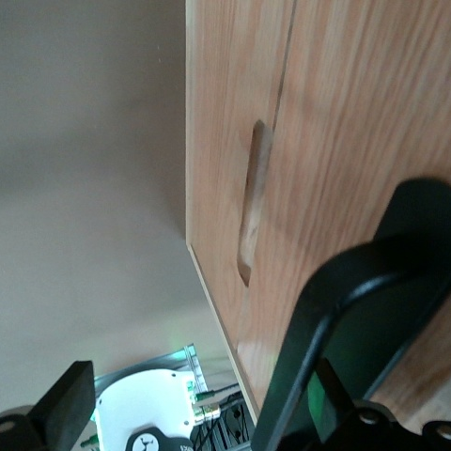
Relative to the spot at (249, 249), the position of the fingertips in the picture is lower.
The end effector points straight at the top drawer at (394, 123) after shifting 7 cm to the right and 9 cm up.
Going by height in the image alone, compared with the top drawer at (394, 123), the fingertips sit lower.
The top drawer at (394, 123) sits 12 cm from the camera.
